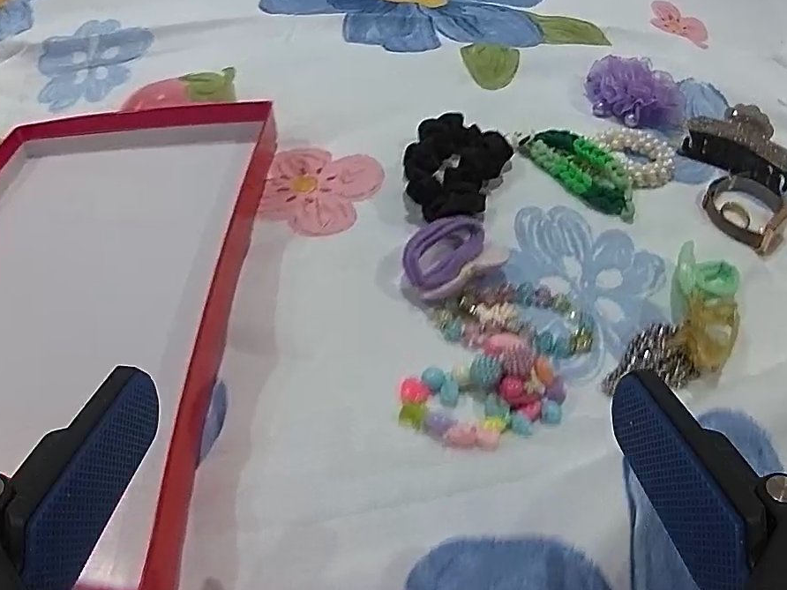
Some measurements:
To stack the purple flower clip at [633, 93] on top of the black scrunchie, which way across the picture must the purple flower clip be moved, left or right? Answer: left
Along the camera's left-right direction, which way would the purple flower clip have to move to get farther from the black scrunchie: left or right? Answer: right
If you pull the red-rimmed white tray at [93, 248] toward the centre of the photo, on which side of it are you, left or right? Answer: right
